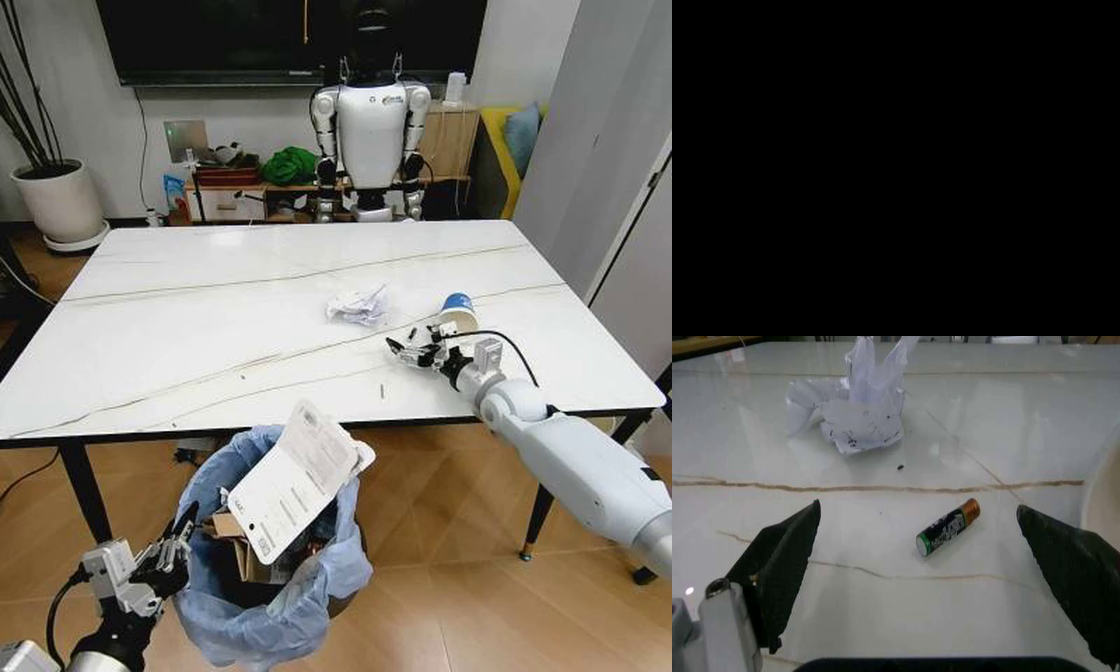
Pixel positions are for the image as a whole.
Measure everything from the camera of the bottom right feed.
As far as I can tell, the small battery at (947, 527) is 13.2 cm from the camera.
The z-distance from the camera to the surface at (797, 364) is 53.0 cm.
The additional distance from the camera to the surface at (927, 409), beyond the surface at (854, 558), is 14.9 cm.
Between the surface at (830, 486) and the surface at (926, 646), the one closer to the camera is the surface at (926, 646).
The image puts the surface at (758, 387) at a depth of 42.2 cm.
